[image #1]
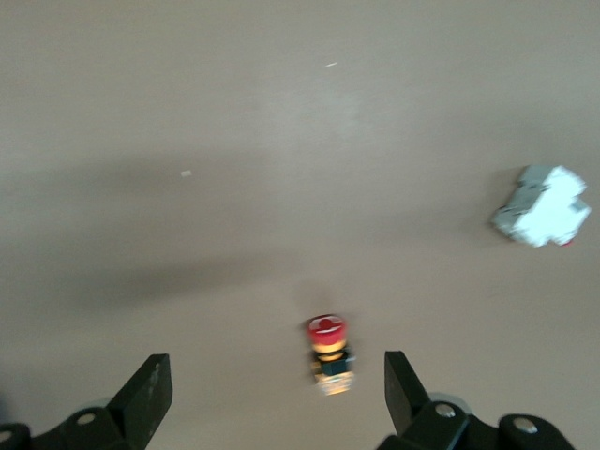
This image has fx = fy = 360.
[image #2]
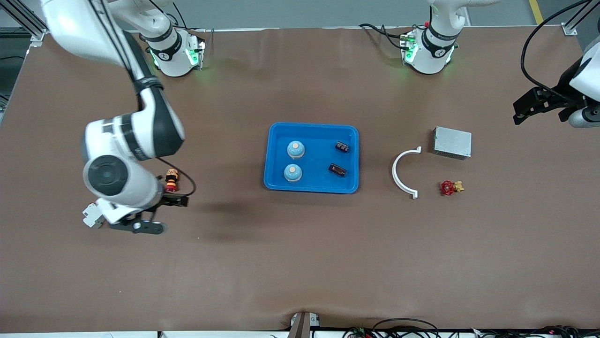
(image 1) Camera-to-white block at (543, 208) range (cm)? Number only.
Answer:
36.8
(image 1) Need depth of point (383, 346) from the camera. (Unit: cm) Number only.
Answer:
40.8
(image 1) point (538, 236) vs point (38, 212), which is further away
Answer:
point (538, 236)
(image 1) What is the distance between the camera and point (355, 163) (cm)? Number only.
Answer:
35.9
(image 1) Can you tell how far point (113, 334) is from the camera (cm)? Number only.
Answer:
35.1
